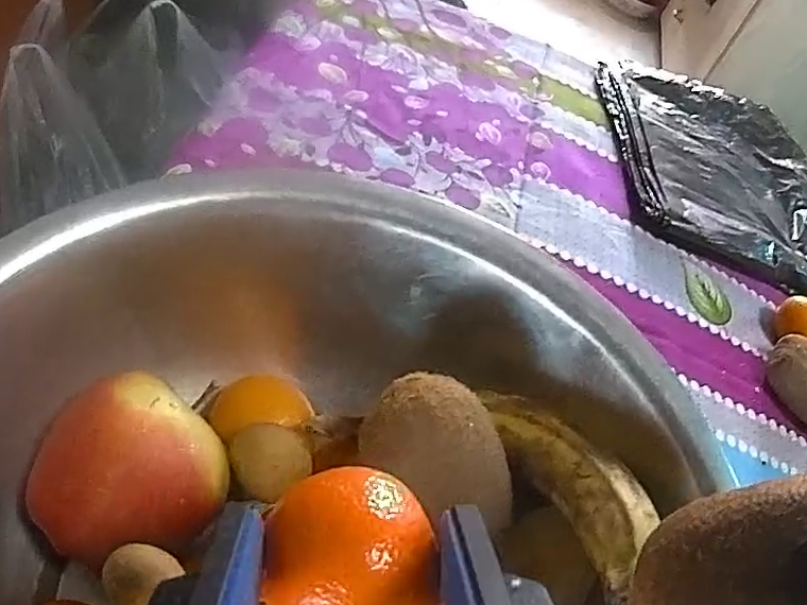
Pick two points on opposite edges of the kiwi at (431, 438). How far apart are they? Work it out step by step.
Actual span ≈ 5.3 cm
Edges: (378, 399), (512, 498)
Apparent span = sqrt((512 - 378)^2 + (498 - 399)^2) = 167 px
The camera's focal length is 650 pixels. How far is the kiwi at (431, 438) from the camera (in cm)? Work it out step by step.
Depth = focal length * actual span / apparent span = 650 * 5.3 / 167 = 20.6 cm
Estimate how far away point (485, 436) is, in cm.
19.4
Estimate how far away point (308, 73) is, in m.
0.379
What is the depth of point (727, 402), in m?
0.317
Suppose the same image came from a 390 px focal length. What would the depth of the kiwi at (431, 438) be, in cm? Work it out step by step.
Depth = focal length * actual span / apparent span = 390 * 5.3 / 167 = 12.4 cm
